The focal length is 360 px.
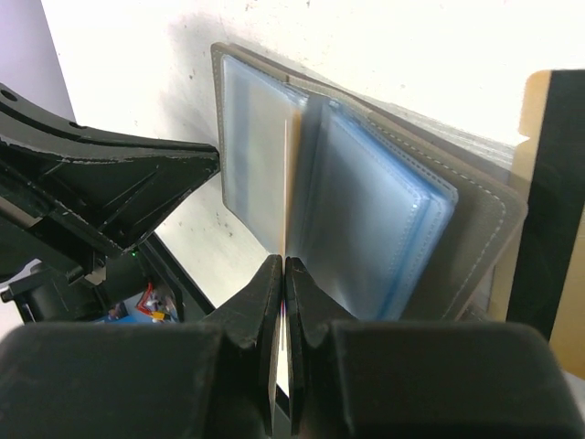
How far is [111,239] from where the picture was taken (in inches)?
8.15

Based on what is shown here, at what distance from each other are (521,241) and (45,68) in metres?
0.673

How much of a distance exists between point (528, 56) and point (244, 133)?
0.119 m

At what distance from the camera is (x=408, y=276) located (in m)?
0.103

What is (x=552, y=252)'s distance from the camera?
0.323 ft

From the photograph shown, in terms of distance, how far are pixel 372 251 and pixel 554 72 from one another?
66 mm

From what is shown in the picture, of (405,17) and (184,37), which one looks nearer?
(405,17)

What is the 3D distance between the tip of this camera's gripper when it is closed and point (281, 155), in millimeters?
45

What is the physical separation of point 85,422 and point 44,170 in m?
0.188

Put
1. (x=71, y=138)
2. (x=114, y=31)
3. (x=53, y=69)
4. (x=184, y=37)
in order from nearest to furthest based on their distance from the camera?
(x=71, y=138), (x=184, y=37), (x=114, y=31), (x=53, y=69)

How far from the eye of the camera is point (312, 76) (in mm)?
146

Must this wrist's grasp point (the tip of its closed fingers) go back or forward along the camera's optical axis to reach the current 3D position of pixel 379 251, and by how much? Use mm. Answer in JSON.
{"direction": "back", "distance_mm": 38}

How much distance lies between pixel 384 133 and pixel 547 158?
0.047 metres

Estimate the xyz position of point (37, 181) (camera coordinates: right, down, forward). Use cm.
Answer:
(-12.4, -1.8, 17.5)

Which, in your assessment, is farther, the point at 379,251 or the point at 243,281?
the point at 243,281

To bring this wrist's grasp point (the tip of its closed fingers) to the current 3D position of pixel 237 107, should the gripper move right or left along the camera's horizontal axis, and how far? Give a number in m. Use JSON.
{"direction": "left", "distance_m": 0.023}

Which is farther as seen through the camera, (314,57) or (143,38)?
(143,38)

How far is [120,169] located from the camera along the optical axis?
0.198m

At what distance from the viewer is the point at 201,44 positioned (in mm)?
203

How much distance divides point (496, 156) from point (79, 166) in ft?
0.619

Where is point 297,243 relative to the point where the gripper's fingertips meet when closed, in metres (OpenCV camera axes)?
(0.006, -0.007, 0.020)

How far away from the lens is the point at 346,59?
0.427 ft

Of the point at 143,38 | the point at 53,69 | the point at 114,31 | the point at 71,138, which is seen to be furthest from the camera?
the point at 53,69

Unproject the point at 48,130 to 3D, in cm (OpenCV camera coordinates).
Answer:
(-12.5, -4.5, 18.4)

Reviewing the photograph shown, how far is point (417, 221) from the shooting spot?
95 millimetres

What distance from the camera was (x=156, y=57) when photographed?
0.835ft

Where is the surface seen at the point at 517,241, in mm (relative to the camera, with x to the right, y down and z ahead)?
(67, 7, 105)
